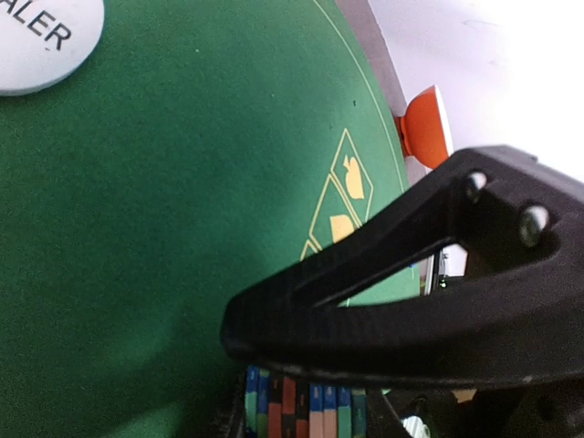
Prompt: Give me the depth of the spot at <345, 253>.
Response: 6.6 centimeters.

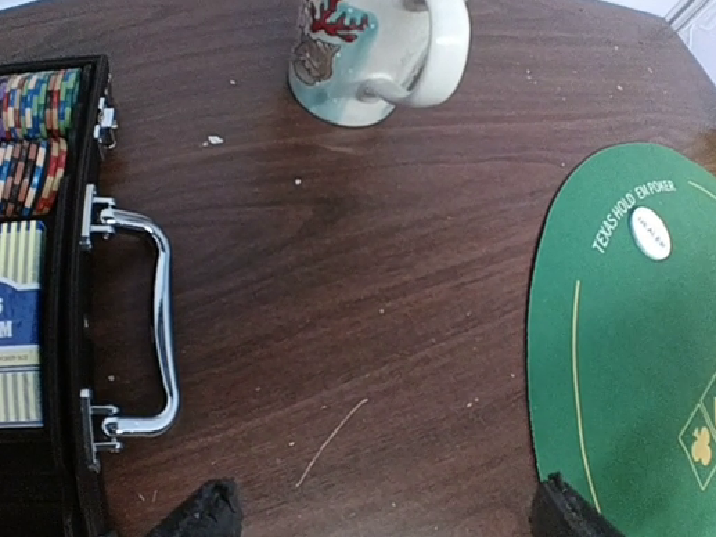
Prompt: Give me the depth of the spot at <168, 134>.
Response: 24.6 centimeters.

